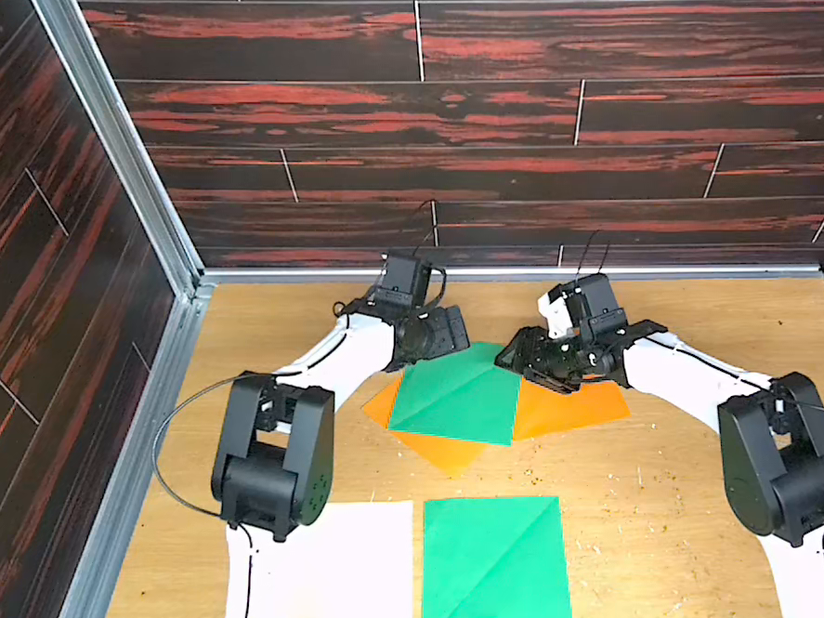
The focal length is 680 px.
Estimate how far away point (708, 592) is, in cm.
87.8
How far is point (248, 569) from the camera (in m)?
0.617
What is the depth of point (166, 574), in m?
0.899
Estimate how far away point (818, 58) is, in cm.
93.9
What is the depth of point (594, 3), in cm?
87.2
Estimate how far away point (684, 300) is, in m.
1.195
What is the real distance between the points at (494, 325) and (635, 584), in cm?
47.9
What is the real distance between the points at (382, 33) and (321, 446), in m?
0.576
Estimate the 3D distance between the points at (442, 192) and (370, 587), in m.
0.618
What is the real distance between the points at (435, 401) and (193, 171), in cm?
53.3
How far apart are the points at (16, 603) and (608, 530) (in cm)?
74.8
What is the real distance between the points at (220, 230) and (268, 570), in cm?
75.1
